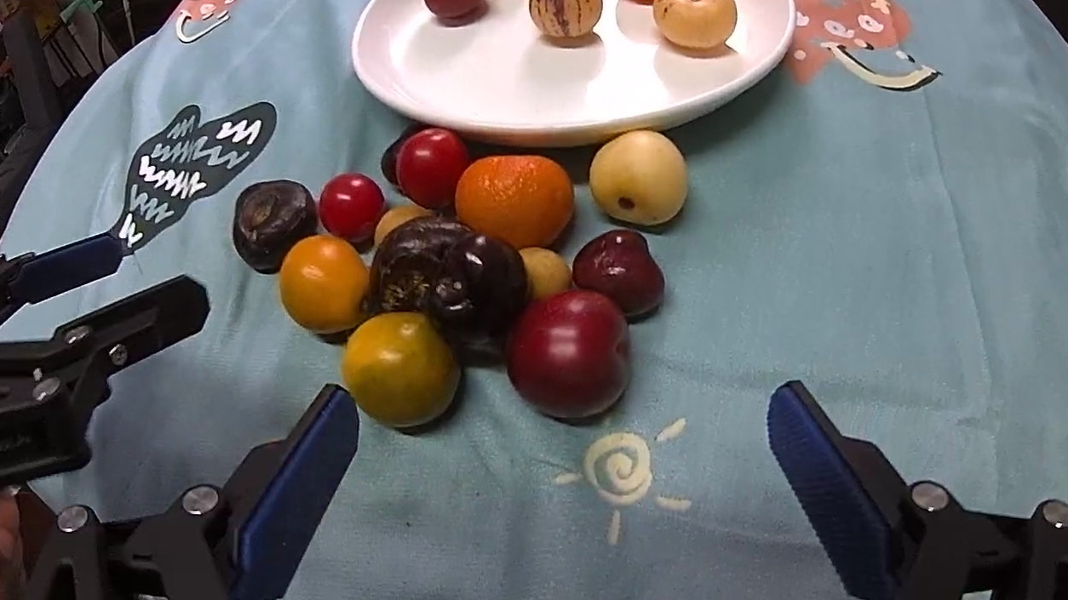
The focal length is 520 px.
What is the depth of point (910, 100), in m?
0.241
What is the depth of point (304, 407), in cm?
17.7
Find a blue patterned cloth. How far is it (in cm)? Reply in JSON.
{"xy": [957, 199], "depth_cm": 19.9}
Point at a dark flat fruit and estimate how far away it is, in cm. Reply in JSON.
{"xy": [273, 225], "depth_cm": 21.2}
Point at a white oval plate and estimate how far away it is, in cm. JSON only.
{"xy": [489, 97], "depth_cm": 26.5}
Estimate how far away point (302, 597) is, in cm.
13.1
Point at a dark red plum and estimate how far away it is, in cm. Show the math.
Position in the image: (570, 354)
Opposite edges: (568, 291), (568, 421)
Size in the image = 421 − 291 = 130 px
Physical size ≈ 4.0 cm
Depth = focal length × physical size ÷ size in the image = 520 × 4.0 ÷ 130 = 16.0 cm
